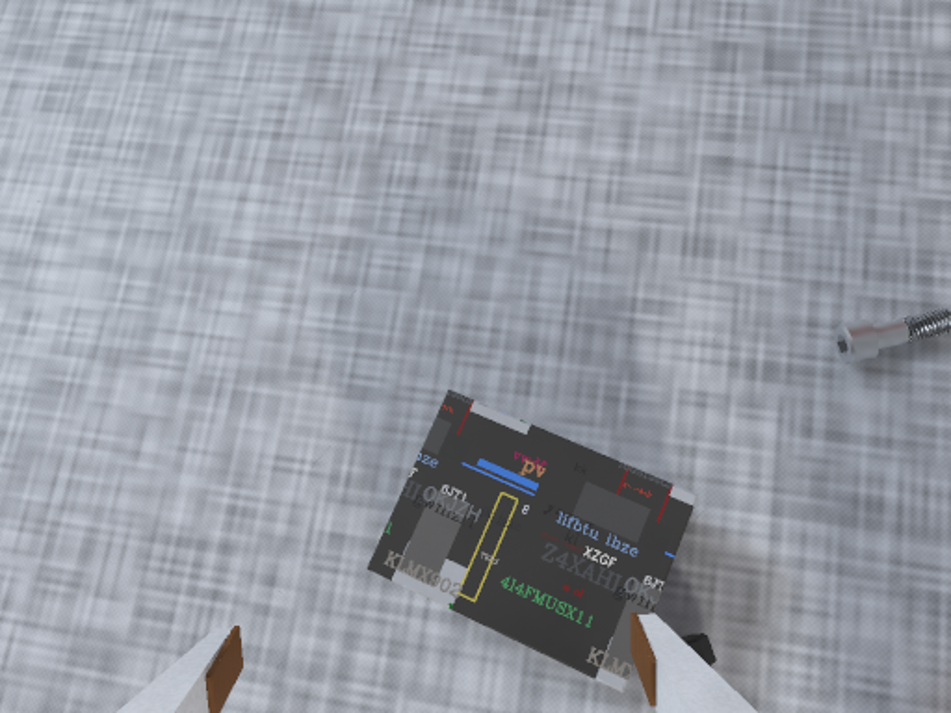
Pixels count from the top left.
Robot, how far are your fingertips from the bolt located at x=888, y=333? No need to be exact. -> Around 222 mm.
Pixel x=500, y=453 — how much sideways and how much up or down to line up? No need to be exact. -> 17 mm to the right; 5 mm up.
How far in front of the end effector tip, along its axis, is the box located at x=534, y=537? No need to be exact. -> Around 96 mm.
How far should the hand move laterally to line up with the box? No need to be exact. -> 28 mm to the right.
